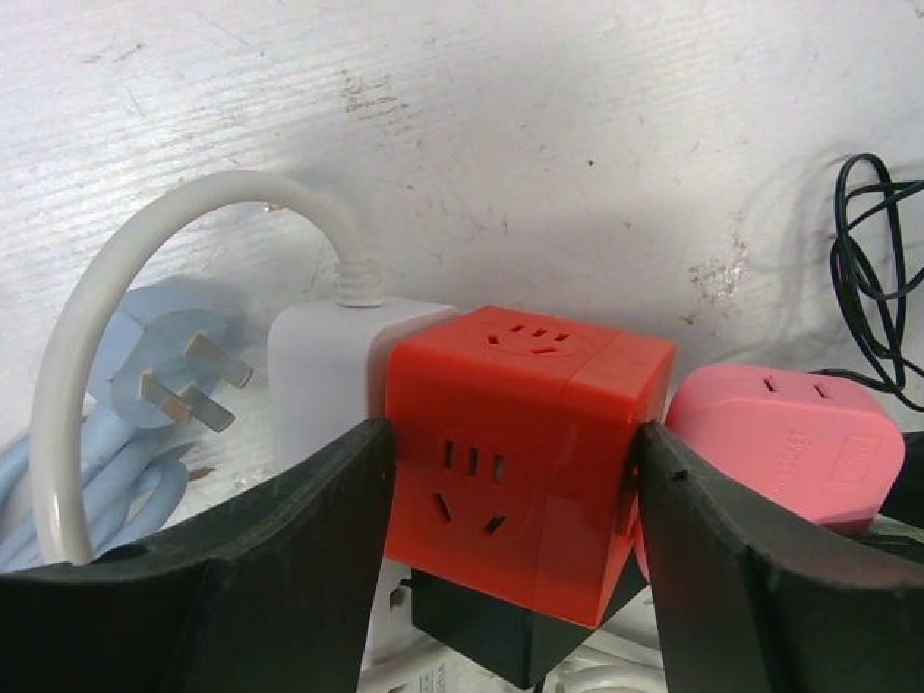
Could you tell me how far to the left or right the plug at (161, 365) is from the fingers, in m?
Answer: Left by 0.093 m
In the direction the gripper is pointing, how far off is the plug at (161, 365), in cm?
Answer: 2.0 cm
